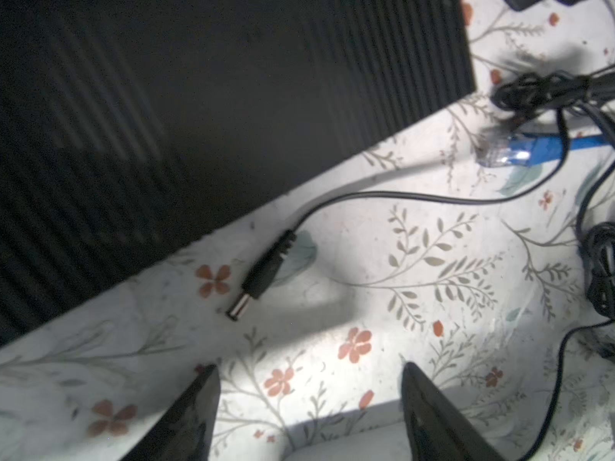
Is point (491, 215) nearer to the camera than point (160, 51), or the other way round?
Point (160, 51)
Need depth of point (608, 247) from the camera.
0.160 m
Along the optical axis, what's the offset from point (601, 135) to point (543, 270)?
0.026 m
